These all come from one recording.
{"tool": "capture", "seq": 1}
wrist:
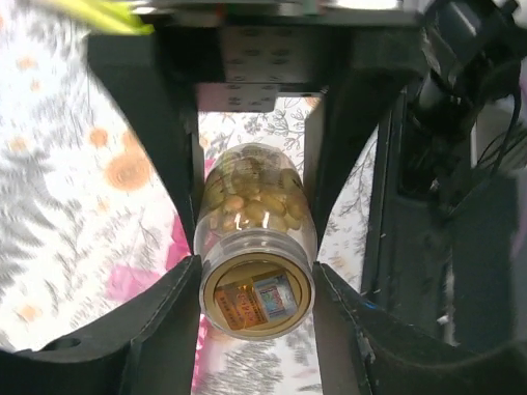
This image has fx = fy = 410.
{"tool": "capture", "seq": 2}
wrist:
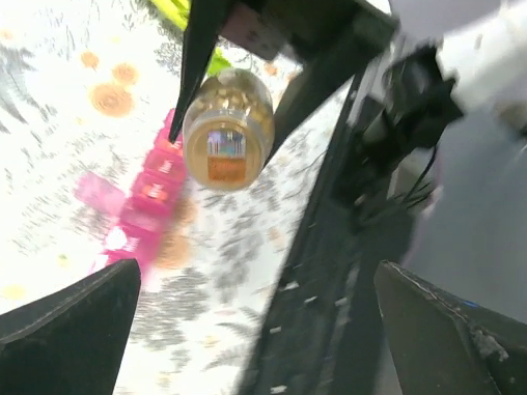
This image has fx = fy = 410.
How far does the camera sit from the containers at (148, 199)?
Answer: around 0.364 m
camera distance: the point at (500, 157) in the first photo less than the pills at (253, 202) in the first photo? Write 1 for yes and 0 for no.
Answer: 0
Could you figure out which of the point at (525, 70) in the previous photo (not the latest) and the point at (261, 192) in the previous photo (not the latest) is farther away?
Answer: the point at (525, 70) in the previous photo (not the latest)
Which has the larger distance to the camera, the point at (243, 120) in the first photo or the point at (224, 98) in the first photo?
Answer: the point at (243, 120) in the first photo
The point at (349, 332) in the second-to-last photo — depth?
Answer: around 0.084 m
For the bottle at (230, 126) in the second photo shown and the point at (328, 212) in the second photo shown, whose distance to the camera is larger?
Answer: the point at (328, 212) in the second photo shown
